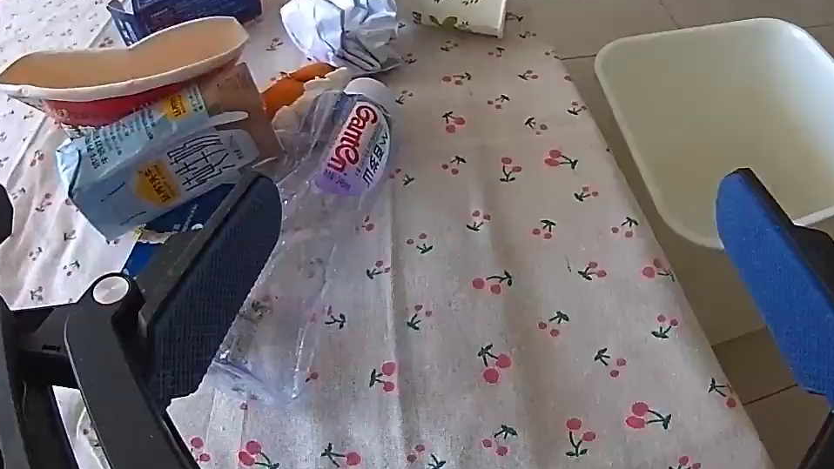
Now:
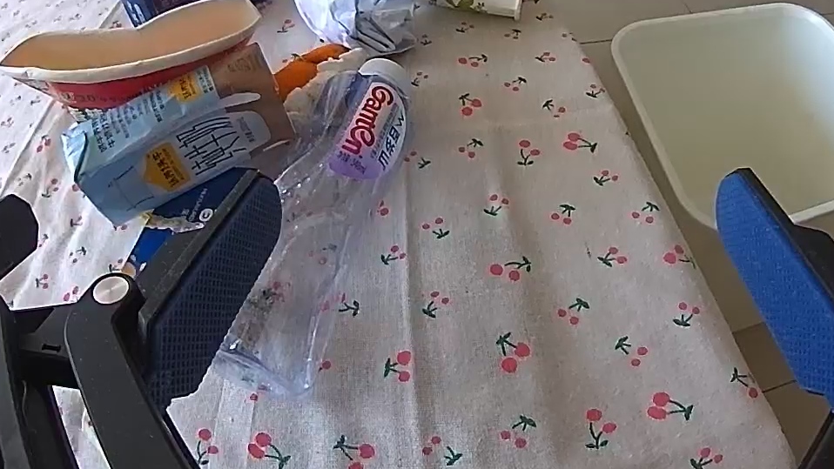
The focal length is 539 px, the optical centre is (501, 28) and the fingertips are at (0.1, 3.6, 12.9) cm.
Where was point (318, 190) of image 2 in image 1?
[304, 207]
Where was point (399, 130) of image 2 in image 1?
[383, 149]
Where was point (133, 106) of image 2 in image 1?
[125, 124]
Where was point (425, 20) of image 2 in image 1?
[410, 39]
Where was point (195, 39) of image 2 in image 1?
[185, 59]
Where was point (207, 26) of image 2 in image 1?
[197, 46]
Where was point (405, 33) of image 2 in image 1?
[390, 52]
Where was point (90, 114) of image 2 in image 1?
[83, 131]
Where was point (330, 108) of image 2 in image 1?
[316, 126]
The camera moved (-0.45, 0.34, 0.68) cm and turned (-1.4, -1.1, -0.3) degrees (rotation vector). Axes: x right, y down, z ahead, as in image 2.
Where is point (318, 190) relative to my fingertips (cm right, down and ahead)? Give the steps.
In image 1: (304, 207)
Lens distortion: too large to triangulate
Depth by eye ≈ 19.5 cm
Right of the camera ≈ -7.2 cm
Down from the camera ≈ 6.3 cm
From the fingertips = (right, down, depth) - fingertips = (-7.2, 6.3, 19.5) - (0.1, 3.6, 12.9) = (-7.3, 2.7, 6.6) cm
If I closed now, would that point be between the fingertips? no
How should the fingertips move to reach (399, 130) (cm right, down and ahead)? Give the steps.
In image 1: (383, 149)
Lens distortion: small
With the camera's turn undone = (383, 149) rotated by (1.4, 1.1, 0.3) degrees = (394, 134)
Disparity in x = 394 - 399 = -5 px, too small to triangulate
Depth by eye ≈ 24.5 cm
Right of the camera ≈ -4.8 cm
Down from the camera ≈ 4.8 cm
From the fingertips = (right, down, depth) - fingertips = (-4.8, 4.8, 24.5) - (0.1, 3.6, 12.9) = (-4.9, 1.2, 11.6) cm
If I closed now, would that point be between the fingertips? no
